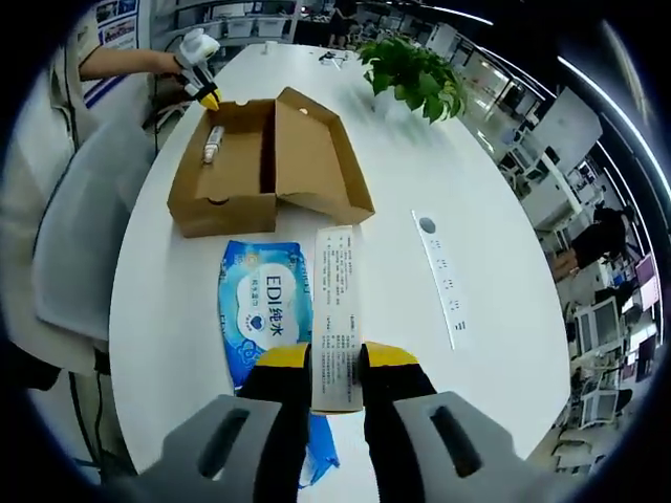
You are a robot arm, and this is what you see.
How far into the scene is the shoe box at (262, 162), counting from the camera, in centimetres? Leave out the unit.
40.1
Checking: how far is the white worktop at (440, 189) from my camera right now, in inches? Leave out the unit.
19.9
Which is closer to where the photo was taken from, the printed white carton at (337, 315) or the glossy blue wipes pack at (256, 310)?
printed white carton
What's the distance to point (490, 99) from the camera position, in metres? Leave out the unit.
3.487
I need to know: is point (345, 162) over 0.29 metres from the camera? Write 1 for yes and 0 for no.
1
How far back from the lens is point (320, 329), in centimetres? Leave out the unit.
11.6
